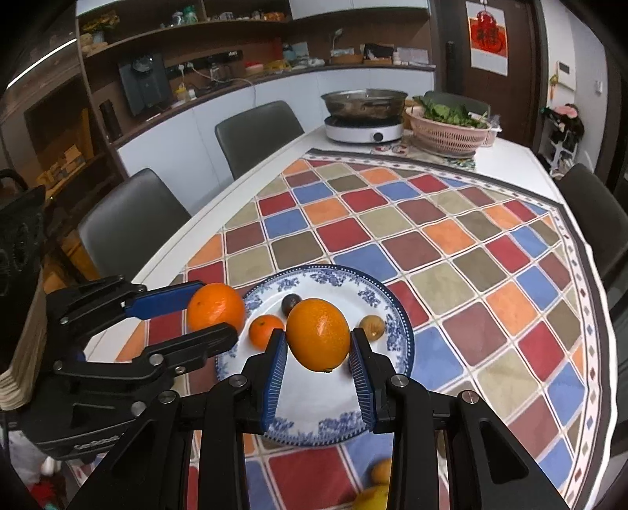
8 cm: is the spot at 502,369 farther than that from the camera? Reply YES or NO.
Answer:
YES.
the depth at the spot at 278,314? Use centimetres.
Answer:
28.9 cm.
What is the direct line distance between the spot at 472,315 and the spot at 502,369? Use centimetres.
Answer:
7.9 cm.
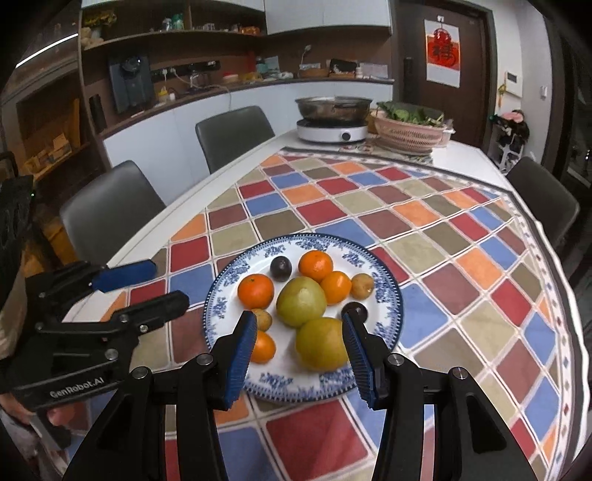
10 cm: is the spot at 381,250 farther than that from the camera? Reply YES or NO.
Answer:
YES.
the depth at the spot at 244,120? Use centimetres.
Answer:
81.8 cm.
What is the direct line distance between the spot at 474,352 and the spot at 272,432? Use centimetres.
Answer:
22.0 cm.
